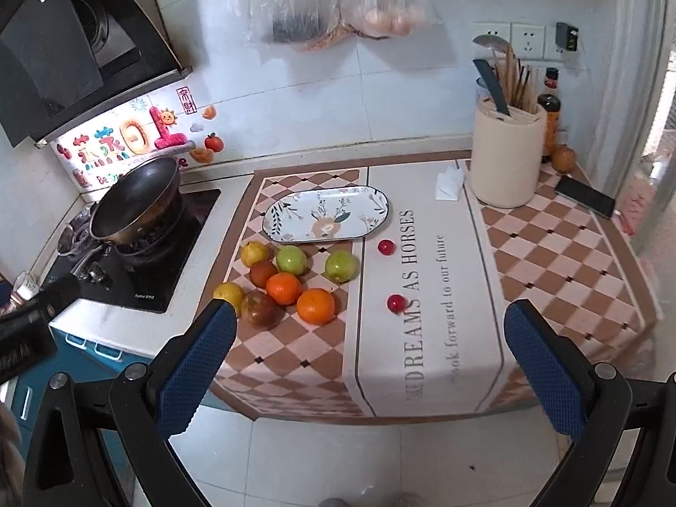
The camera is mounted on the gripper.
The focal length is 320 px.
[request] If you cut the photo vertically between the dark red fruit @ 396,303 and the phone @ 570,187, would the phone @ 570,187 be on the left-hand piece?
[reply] No
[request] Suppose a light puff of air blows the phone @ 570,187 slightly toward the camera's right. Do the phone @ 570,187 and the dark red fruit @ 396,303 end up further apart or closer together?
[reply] Further apart
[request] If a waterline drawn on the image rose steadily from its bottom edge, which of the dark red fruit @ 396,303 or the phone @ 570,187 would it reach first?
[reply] The dark red fruit
